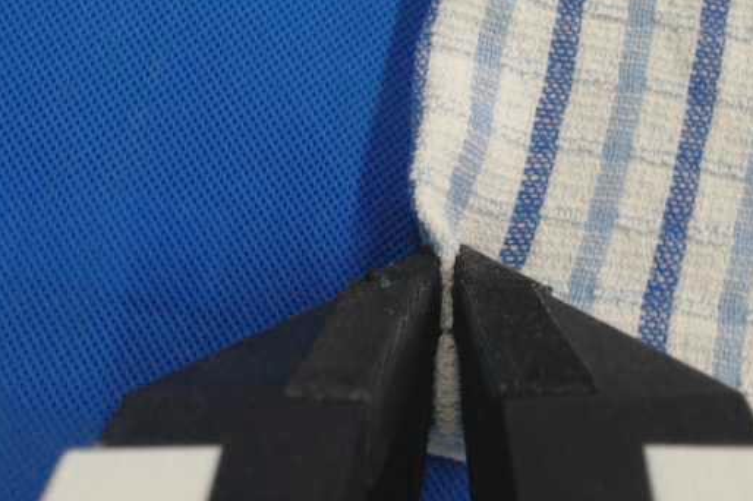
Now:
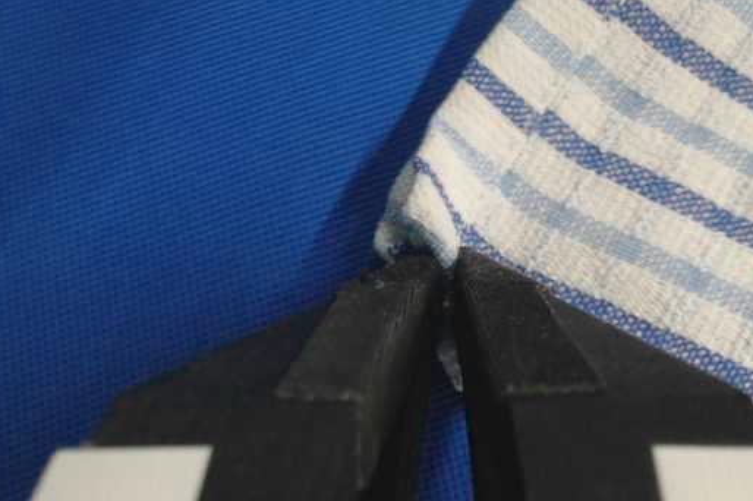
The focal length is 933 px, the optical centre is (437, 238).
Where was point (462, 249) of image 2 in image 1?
moved
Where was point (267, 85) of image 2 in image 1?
out of view
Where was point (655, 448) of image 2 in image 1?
on the gripper
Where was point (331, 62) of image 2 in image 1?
out of view
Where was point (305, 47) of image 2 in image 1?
out of view
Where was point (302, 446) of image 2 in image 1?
on the gripper
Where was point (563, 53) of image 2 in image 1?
out of view
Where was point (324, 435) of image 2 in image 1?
on the gripper
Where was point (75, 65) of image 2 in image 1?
out of view
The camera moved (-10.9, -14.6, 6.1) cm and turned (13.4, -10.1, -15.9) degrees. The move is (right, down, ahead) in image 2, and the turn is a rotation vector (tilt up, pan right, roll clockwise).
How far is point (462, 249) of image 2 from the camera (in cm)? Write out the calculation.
In image 1: it moved, so can't triangulate
Estimated depth ≈ 15.9 cm
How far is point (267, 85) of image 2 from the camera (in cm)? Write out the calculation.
In image 1: out of view, so can't triangulate
Estimated depth ≈ 18.0 cm
